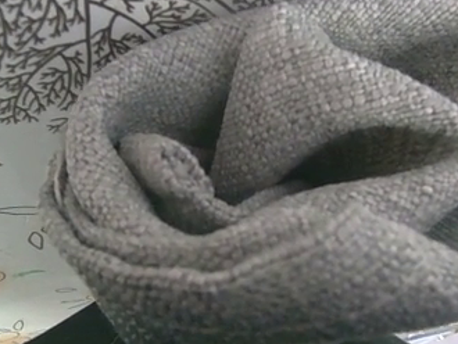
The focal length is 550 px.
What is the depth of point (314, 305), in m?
0.065
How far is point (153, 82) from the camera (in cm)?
7.9
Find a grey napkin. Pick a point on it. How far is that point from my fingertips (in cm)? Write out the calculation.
Where the fingertips would meet: at (224, 261), depth ≈ 14.9 cm
Grey napkin: at (306, 175), depth ≈ 8.4 cm
Ahead = object depth − fingertip depth = 8.4 − 14.9 = -6.5 cm
Right of the fingertips ≈ 1.3 cm
Down from the fingertips ≈ -2.1 cm
Total distance = √(ahead² + right² + down²) = √((-6.5)² + 1.3² + (-2.1)²) = 7.0 cm
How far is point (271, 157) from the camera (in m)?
0.080
